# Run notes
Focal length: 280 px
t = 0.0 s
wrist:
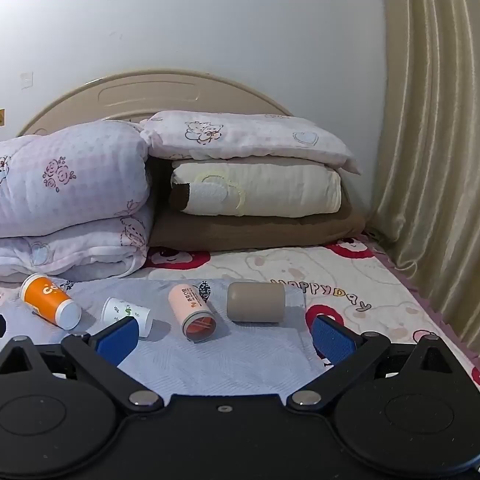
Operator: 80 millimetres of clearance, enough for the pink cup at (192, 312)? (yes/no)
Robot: yes
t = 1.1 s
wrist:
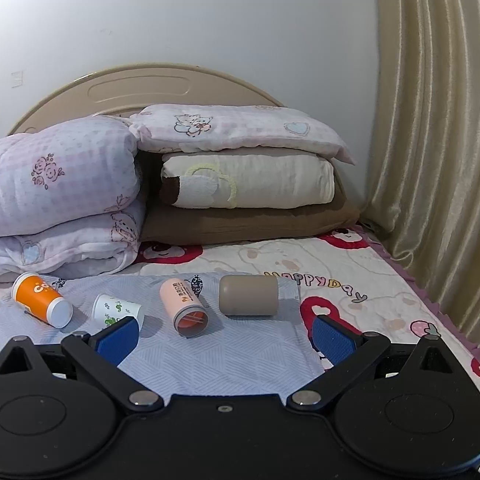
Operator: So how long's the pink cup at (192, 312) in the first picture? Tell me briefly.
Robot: I'd say 114 millimetres.
